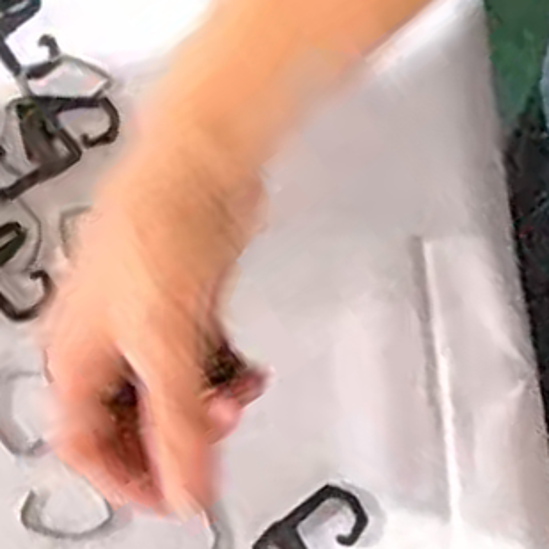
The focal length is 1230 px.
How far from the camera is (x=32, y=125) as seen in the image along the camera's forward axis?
520 mm

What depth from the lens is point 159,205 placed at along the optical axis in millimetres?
357

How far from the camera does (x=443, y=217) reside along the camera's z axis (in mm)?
518

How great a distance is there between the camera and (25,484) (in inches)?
18.40

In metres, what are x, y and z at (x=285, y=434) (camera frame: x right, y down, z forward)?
(0.004, 0.062, 0.477)

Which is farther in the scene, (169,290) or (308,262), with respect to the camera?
(308,262)

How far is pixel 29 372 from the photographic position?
1.577 feet

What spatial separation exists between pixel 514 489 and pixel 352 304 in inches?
3.75

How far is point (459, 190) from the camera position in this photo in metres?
0.52

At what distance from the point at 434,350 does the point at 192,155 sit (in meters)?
0.19

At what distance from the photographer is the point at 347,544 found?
0.47 meters

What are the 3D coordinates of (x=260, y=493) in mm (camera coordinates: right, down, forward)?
(-6, 83, 469)

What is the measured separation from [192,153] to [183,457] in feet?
0.30

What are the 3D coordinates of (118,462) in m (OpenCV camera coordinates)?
(-0.051, 0.061, 0.400)

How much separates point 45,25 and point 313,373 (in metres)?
0.19

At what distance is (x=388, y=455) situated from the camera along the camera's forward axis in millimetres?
481

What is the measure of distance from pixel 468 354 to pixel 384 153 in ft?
0.29

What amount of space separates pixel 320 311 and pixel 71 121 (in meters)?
0.14

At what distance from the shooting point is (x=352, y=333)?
49.6 cm
